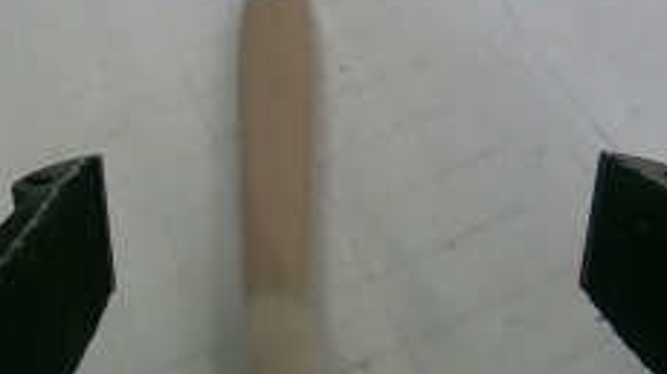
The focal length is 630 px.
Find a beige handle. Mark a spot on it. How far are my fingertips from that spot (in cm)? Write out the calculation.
Where the fingertips would meet: at (330, 204), depth ≈ 11.2 cm
Beige handle: at (279, 30), depth ≈ 20.6 cm
Ahead = object depth - fingertip depth = 20.6 - 11.2 = 9.4 cm
Right of the fingertips ≈ -0.9 cm
Down from the fingertips ≈ -5.1 cm
Distance = √(ahead² + right² + down²) = √(9.4² + (-0.9)² + (-5.1)²) = 10.7 cm
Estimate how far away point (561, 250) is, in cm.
16.5
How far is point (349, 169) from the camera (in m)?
0.185
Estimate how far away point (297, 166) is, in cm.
18.4
